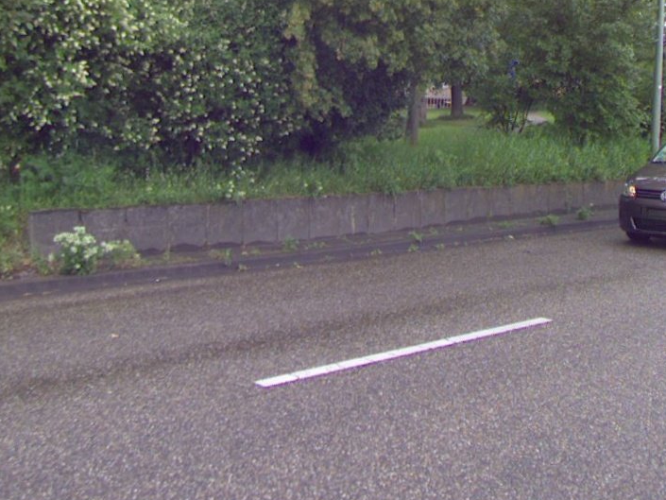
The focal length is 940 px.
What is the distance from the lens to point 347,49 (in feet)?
34.9

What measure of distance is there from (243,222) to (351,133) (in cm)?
308

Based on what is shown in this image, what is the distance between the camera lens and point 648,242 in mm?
12443

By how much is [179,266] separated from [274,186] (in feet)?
6.28

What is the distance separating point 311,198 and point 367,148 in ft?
7.58

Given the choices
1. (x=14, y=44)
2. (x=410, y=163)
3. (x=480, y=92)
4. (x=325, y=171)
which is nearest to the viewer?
(x=14, y=44)

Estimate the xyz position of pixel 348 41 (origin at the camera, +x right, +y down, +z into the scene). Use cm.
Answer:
(17, -229, 1057)

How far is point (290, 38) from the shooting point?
10.8 meters

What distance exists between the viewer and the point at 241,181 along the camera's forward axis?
10.8 m

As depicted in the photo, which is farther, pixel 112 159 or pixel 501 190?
pixel 501 190

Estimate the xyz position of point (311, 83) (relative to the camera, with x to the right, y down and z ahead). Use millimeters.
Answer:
(-282, -2075, 12082)

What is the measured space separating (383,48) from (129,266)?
13.9 feet

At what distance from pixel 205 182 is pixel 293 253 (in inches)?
48.3

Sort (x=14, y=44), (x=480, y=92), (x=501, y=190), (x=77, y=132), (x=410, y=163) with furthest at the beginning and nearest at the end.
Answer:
(x=480, y=92) > (x=501, y=190) > (x=410, y=163) > (x=77, y=132) > (x=14, y=44)

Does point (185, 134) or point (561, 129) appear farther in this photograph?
point (561, 129)

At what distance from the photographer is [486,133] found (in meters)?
14.9

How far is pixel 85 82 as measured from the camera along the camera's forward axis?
9.21 metres

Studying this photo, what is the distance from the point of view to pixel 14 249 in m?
8.35

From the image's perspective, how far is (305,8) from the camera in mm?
10244

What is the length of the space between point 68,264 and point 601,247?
6641 millimetres

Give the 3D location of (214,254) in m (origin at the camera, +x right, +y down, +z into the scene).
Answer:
(-1.22, 0.05, 9.73)

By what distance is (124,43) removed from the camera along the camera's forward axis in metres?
9.47

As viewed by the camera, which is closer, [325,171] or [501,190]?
[325,171]
